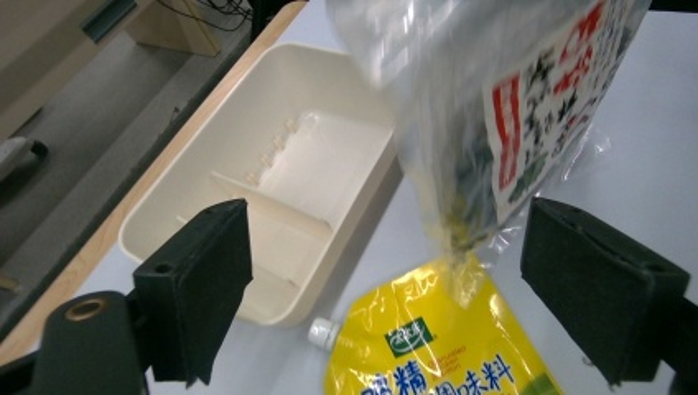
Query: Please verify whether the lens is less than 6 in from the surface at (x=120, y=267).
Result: No.
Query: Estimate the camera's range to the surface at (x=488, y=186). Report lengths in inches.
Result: It's 7.1 in away.
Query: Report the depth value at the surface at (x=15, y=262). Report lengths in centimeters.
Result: Maybe 123.2 cm.
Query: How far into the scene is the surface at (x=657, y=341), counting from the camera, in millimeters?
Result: Close to 61 mm.
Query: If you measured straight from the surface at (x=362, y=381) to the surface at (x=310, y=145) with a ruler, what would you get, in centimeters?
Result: My estimate is 23.5 cm.
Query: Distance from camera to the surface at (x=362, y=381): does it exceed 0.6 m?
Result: No.
